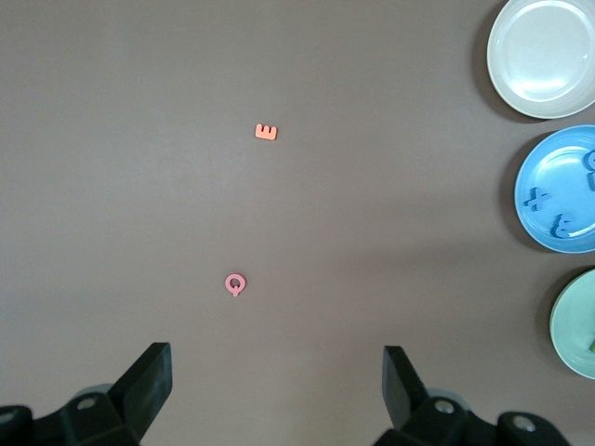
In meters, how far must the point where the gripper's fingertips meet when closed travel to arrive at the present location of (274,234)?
0.435

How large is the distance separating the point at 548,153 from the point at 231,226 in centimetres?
51.5

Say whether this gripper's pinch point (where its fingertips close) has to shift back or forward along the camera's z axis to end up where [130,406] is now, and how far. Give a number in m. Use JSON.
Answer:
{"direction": "back", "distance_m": 0.048}

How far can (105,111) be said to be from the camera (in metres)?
0.574

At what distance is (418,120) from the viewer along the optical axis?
1.856 feet

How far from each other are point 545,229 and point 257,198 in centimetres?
46.7

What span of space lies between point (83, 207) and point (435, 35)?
628mm

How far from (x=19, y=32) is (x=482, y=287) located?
84.7 centimetres

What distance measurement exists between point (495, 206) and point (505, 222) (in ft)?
0.101

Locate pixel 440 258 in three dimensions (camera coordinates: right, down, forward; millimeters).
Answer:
(231, 53, 595)

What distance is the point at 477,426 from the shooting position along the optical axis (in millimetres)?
103

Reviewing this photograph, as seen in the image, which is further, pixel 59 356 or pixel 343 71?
pixel 59 356

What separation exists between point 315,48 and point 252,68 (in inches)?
4.04

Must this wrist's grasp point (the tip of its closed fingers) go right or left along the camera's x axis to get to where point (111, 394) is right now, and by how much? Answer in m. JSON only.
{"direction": "left", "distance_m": 0.051}

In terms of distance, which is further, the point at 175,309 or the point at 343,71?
the point at 175,309

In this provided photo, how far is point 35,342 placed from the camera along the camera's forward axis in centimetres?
63.0

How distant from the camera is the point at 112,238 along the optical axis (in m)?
0.602

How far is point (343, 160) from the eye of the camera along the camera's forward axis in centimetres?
57.7

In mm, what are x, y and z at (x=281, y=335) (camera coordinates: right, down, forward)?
(-33, 187, 619)

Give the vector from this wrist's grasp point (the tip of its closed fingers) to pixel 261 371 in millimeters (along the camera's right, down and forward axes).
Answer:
(-57, 190, 464)

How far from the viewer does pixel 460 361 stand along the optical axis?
618 millimetres

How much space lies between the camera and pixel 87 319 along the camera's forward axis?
623 mm

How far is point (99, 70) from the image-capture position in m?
0.565

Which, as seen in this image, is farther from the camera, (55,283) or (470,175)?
(55,283)

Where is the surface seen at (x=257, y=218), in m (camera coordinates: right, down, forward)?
(-0.071, -0.013, 0.592)
